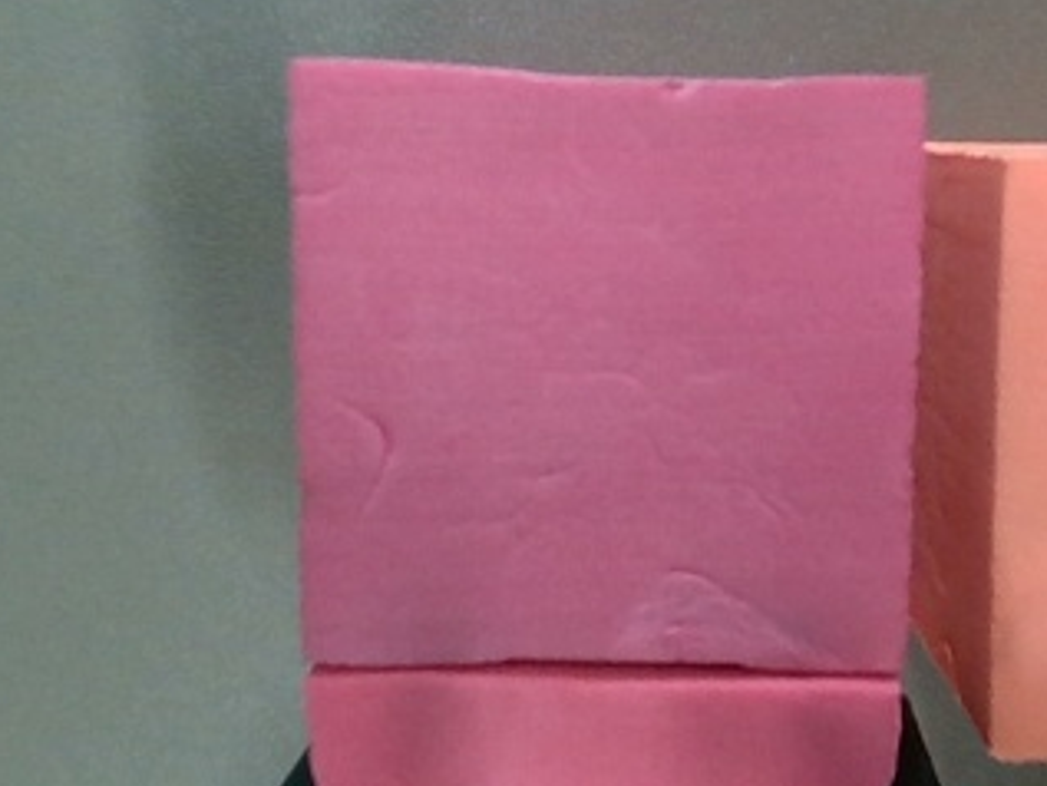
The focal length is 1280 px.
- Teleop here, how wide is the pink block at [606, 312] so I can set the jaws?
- The pink block at [606, 312]: about 5.6cm.
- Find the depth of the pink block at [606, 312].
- The depth is 11.5cm.
